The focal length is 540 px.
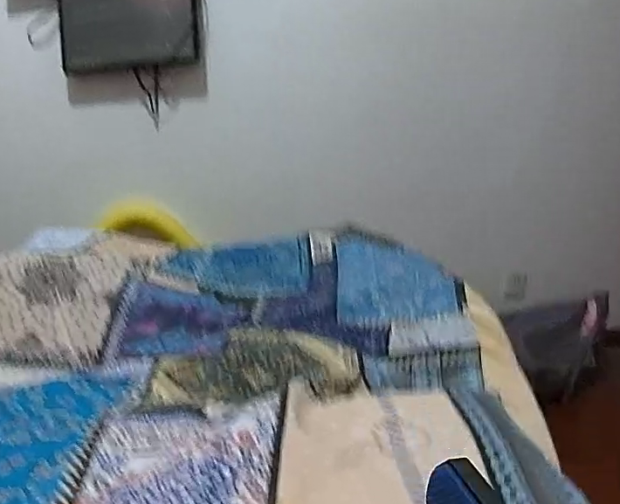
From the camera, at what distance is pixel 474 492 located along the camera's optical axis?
0.330 feet

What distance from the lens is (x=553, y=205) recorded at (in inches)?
67.78

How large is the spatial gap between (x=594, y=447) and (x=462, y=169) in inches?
36.81

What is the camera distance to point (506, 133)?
1.63m

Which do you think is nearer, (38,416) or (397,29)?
(38,416)

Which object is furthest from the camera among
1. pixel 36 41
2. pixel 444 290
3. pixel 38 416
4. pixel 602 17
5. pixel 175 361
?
pixel 602 17

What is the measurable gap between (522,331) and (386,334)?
41.52 inches

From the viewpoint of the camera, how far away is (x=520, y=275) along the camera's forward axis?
5.861 feet

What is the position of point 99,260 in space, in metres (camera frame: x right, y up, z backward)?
(-0.328, -0.010, -0.804)

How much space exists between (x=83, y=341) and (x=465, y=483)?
0.68 metres

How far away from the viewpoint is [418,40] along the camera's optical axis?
60.07 inches

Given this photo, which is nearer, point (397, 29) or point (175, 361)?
point (175, 361)

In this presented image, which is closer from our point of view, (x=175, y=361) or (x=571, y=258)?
(x=175, y=361)

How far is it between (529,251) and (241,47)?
1139 millimetres

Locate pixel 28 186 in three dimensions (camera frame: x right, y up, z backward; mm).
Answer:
(-867, 225, -1519)

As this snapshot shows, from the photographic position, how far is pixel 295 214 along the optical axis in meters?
1.65

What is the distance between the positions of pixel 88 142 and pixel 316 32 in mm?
753

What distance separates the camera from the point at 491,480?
36.7cm

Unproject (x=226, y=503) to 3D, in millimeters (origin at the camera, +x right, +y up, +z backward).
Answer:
(-49, -161, -318)

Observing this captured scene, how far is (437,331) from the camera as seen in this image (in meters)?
0.74

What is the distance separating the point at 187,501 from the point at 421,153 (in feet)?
4.79

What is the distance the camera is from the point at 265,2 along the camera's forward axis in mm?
1451

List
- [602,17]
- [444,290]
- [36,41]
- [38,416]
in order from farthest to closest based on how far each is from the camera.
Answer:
1. [602,17]
2. [36,41]
3. [444,290]
4. [38,416]
